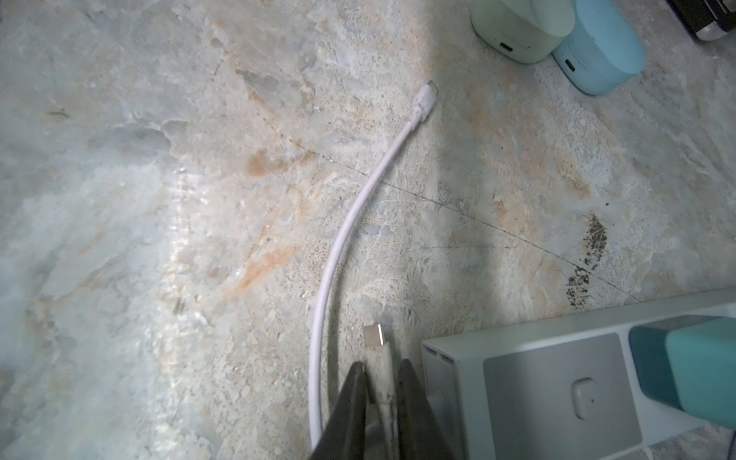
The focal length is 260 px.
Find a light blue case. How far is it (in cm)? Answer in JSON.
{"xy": [599, 56], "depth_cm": 15.7}
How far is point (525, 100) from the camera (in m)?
0.16
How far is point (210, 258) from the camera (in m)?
0.10
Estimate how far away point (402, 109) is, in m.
0.14
